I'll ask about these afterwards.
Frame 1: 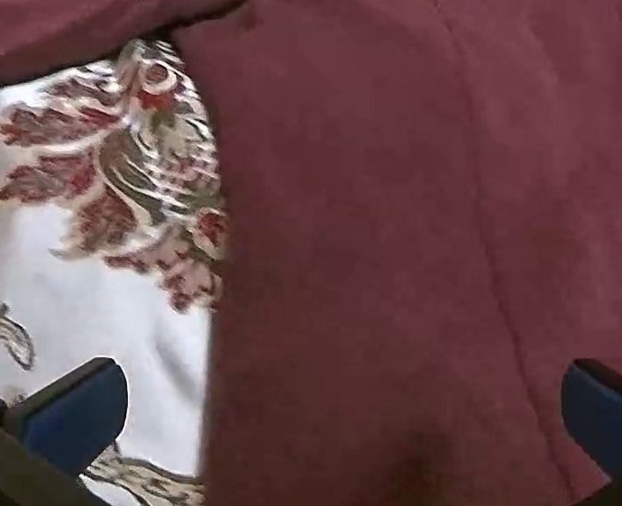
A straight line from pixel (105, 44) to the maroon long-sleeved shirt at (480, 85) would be 181 mm long.
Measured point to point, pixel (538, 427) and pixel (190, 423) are 114 mm apart.
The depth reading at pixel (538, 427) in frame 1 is 210 mm.
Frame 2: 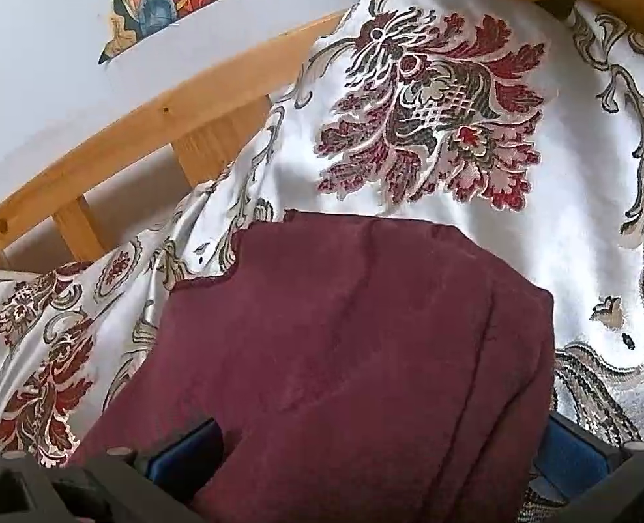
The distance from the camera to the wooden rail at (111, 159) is 518 mm.
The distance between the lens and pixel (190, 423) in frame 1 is 210 mm.
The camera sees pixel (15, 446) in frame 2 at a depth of 323 mm.
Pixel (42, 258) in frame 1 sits 232 mm from the camera.
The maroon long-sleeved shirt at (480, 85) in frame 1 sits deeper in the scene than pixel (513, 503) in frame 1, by 116 mm.
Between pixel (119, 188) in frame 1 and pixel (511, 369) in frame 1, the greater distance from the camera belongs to pixel (119, 188) in frame 1.
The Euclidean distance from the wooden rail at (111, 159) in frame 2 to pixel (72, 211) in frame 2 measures 88 mm.
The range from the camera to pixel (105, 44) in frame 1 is 302 mm.
